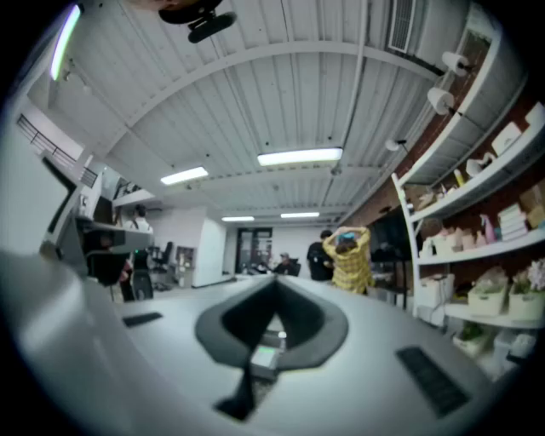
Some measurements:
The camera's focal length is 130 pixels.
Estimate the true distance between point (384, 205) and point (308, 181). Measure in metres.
1.71 m
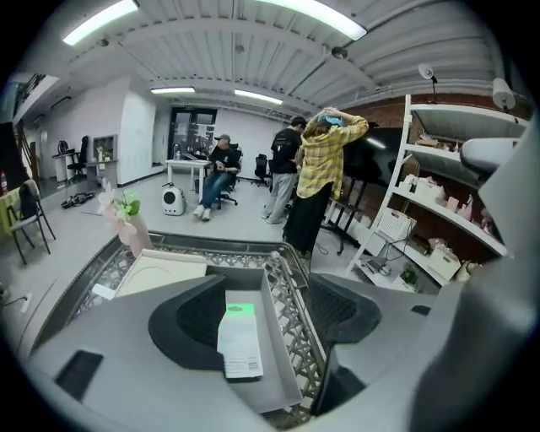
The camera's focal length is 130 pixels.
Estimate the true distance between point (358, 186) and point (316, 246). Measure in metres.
1.27 m
